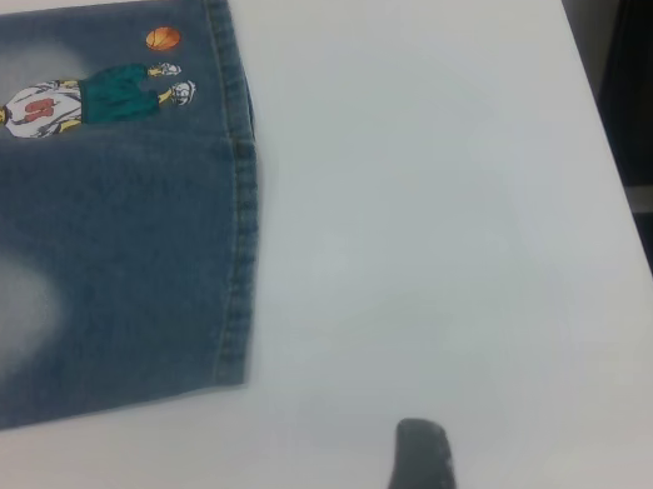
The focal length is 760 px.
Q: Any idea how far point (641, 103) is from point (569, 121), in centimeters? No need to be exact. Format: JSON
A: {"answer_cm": 41}
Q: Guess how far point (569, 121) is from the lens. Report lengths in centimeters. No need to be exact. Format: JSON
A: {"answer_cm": 56}
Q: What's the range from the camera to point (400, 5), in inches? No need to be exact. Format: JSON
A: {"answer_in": 25}
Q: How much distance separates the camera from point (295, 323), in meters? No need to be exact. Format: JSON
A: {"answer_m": 0.48}
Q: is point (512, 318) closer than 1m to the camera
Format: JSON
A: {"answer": true}
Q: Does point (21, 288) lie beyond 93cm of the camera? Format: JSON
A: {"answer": false}
